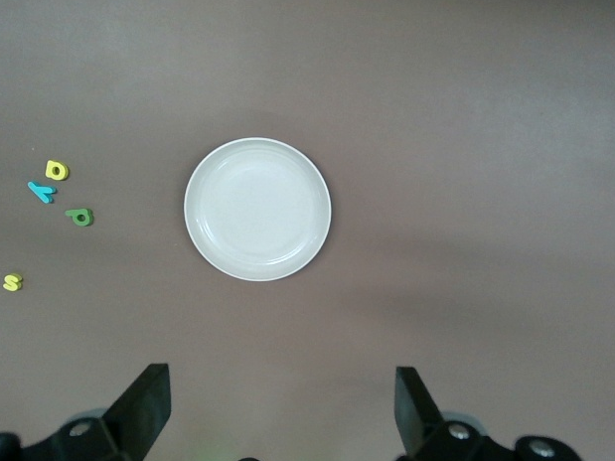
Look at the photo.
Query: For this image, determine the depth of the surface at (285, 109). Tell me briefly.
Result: The surface at (285, 109) is at a depth of 51.7 cm.
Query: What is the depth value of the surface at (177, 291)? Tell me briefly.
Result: The camera is separated from the surface at (177, 291) by 57.8 cm.
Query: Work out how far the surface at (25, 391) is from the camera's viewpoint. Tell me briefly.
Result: The surface at (25, 391) is at a depth of 61.6 cm.
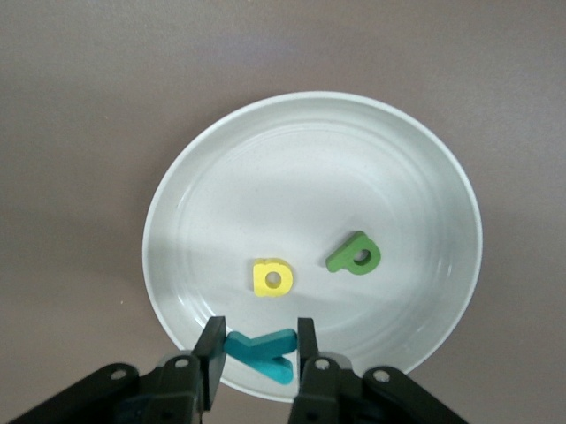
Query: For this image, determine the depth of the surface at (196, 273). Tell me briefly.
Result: The surface at (196, 273) is at a depth of 21.9 cm.
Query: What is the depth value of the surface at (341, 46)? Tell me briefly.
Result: The camera is separated from the surface at (341, 46) by 19.0 cm.
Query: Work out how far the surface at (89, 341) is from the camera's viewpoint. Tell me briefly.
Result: The surface at (89, 341) is at a depth of 24.3 cm.
